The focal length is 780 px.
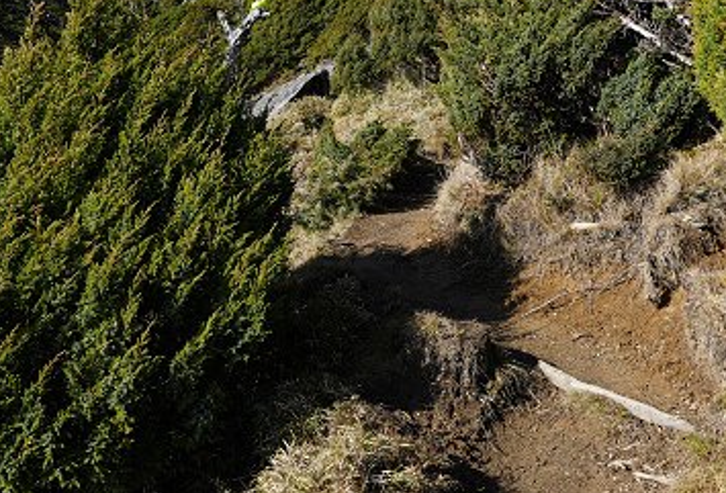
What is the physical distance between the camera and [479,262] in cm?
921

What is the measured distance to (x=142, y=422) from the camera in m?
5.06

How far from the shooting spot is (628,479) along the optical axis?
5203mm

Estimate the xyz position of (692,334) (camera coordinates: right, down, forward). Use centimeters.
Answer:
(265, 69, 623)

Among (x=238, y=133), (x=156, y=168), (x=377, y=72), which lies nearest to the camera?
(x=156, y=168)

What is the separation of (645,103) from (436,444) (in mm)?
4902

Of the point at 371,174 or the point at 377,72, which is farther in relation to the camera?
the point at 377,72

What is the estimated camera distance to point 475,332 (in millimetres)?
6513

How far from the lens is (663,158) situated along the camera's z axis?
8.23 meters

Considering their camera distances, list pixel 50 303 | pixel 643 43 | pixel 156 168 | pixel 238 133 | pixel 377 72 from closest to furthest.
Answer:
1. pixel 50 303
2. pixel 156 168
3. pixel 238 133
4. pixel 643 43
5. pixel 377 72

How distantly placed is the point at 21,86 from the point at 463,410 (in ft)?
13.6

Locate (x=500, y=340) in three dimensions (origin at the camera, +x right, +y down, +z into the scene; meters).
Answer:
(1.27, 0.84, 7.25)

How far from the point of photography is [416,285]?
900cm

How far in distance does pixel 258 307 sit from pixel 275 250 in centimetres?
69

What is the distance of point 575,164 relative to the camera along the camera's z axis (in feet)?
29.4

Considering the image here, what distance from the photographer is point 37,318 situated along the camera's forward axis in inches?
196

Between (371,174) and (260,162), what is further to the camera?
(371,174)

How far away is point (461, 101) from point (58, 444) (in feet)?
24.3

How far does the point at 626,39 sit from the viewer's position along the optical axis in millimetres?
9692

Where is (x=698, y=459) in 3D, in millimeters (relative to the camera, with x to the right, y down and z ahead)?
(2154, 1347, 5035)

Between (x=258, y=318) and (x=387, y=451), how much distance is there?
4.06 feet

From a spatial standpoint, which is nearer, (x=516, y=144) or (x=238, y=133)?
(x=238, y=133)

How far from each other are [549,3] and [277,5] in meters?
20.8
